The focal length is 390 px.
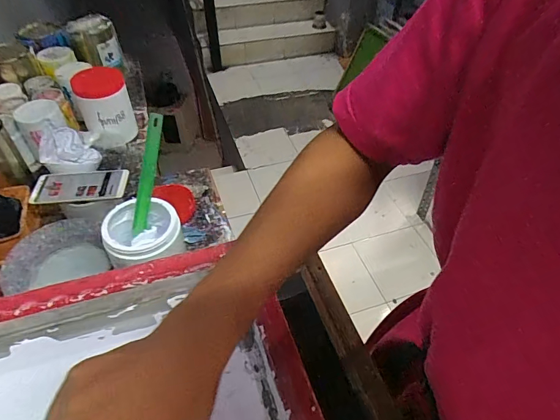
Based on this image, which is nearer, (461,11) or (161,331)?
(461,11)

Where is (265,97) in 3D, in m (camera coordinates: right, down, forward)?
(-0.091, -0.696, 2.394)

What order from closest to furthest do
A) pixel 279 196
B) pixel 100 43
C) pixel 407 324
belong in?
pixel 279 196 → pixel 407 324 → pixel 100 43

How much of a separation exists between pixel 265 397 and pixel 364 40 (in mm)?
1959

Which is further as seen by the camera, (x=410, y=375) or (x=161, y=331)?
(x=410, y=375)

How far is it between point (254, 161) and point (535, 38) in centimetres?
185.4

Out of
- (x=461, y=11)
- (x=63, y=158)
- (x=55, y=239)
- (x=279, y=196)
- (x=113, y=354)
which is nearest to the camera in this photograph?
(x=461, y=11)

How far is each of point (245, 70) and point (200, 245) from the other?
2.243 m

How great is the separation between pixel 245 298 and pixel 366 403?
17.2 centimetres

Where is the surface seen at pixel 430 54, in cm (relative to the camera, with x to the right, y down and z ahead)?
(9.8, -10.2, 25.1)

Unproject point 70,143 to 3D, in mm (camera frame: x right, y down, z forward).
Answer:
(-410, -130, 761)

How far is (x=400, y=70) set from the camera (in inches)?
10.97

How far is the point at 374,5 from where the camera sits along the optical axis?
7.124ft

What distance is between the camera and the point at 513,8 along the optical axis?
0.667 ft

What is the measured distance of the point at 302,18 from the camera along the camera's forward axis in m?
2.589

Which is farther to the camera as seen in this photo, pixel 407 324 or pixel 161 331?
pixel 407 324

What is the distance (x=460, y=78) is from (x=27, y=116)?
0.774 m

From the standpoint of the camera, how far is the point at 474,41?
222mm

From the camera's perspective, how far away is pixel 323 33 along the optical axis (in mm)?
2628

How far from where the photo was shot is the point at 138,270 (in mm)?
419

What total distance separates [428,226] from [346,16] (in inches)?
54.67

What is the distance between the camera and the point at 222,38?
101.59 inches

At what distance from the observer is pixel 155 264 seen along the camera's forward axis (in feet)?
1.394
